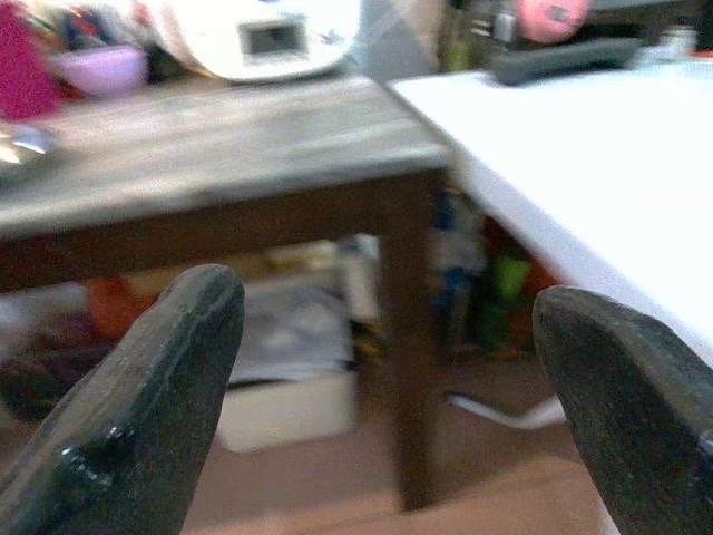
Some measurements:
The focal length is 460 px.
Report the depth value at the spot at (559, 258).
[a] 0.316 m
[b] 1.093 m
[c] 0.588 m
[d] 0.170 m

[a] 0.316 m

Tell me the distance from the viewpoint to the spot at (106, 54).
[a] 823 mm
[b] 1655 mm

[a] 823 mm

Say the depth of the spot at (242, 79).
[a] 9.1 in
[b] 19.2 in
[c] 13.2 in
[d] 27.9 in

[d] 27.9 in

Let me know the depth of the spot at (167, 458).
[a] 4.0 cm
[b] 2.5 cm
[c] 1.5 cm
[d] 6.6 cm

[d] 6.6 cm

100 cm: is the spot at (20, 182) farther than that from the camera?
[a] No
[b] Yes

[a] No

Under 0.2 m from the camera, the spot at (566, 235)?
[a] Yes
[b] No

[b] No

